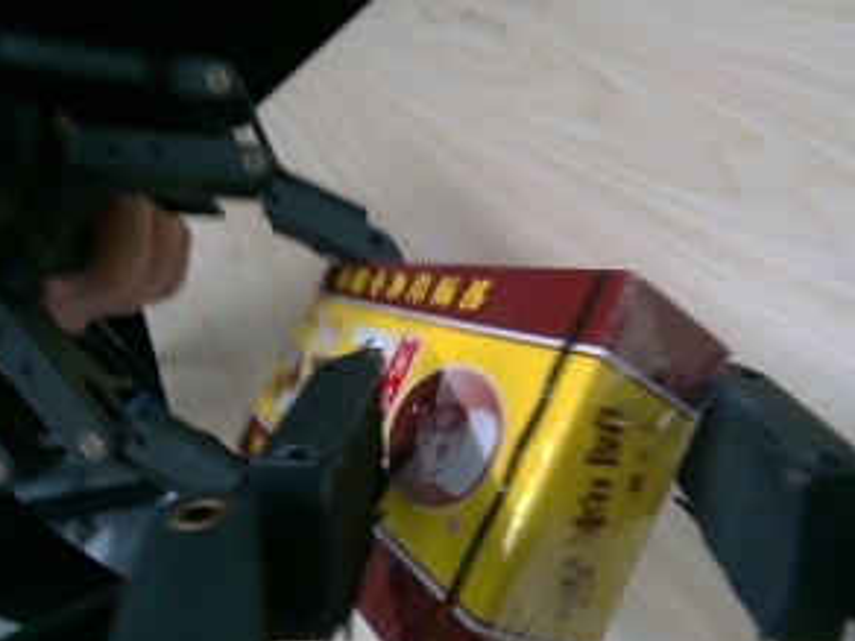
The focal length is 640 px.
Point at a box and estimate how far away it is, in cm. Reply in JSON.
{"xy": [510, 440], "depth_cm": 8.1}
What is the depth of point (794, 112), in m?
0.223
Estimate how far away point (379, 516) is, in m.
0.094
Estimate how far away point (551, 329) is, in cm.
8.4
